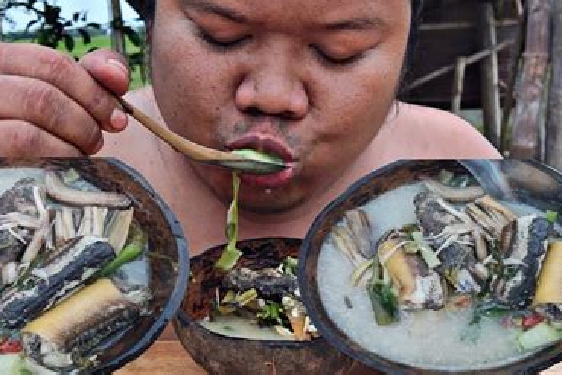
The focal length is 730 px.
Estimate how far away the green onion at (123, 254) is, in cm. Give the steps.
Opposite edges: (140, 228), (99, 277)
Actual size ≈ 3.0 cm
Size in pixels = √((140 − 99)² + (277 − 228)²) = 64 px
Depth = focal length × actual size / size in pixels = 730 × 3.0 / 64 = 34.2 cm
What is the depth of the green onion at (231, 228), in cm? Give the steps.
Opposite edges: (239, 177), (221, 272)
Actual size ≈ 5.3 cm
Size in pixels = √((239 − 221)² + (272 − 177)²) = 97 px
Depth = focal length × actual size / size in pixels = 730 × 5.3 / 97 = 39.9 cm
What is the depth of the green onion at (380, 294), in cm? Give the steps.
Opposite edges: (373, 263), (390, 324)
Actual size ≈ 3.0 cm
Size in pixels = √((390 − 373)² + (324 − 263)²) = 63 px
Depth = focal length × actual size / size in pixels = 730 × 3.0 / 63 = 34.8 cm
